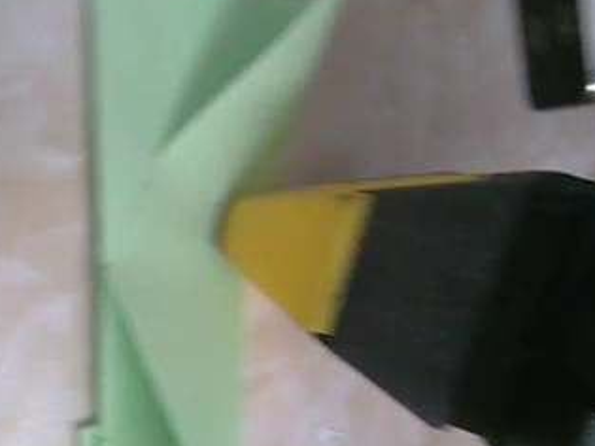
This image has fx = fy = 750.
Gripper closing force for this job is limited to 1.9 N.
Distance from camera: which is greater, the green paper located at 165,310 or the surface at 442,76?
I'd go with the surface at 442,76.

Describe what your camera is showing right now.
A folded or creased piece of light green paper-like material lies on a pale, pinkish mottled surface. A dark, tapered object with a yellow tip comes in from the right and reaches the green material. Part of another dark object shows in the upper right corner, and the picture is rather blurry.

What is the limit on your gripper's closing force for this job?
My closing force is limited to 1.9 N.

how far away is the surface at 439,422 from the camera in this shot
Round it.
Maybe 0.17 meters.

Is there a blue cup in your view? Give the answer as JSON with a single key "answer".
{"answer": "no"}

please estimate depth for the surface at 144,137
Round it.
Estimated at 0.17 meters.

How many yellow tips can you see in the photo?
There is one yellow tip in view.

